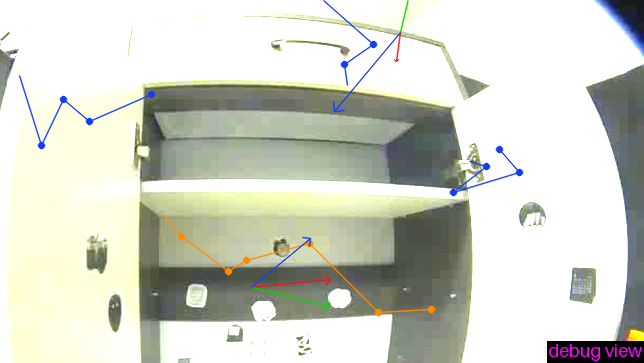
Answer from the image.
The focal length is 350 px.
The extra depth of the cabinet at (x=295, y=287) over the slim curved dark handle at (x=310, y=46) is 13 centimeters.
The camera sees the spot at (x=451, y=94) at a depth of 55 centimeters.
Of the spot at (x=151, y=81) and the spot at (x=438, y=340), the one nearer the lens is the spot at (x=151, y=81).
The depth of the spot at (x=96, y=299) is 19 centimeters.
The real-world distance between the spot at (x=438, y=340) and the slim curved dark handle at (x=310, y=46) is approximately 55 centimeters.
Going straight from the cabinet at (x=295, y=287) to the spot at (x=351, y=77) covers 43 centimeters.
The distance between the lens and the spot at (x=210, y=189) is 39 centimeters.
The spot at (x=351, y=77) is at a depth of 48 centimeters.
